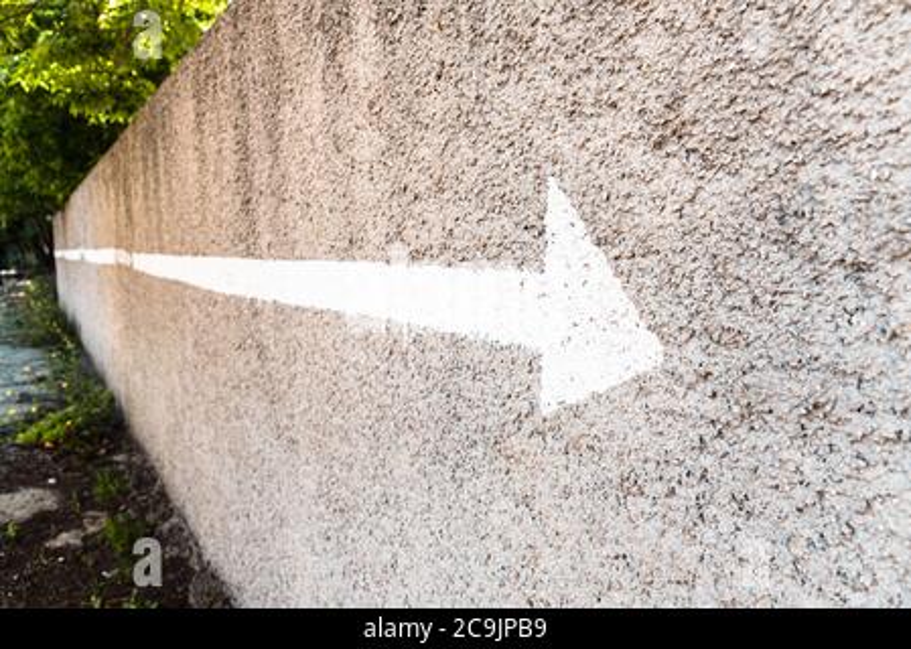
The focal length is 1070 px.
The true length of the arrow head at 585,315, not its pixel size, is 0.40 m.
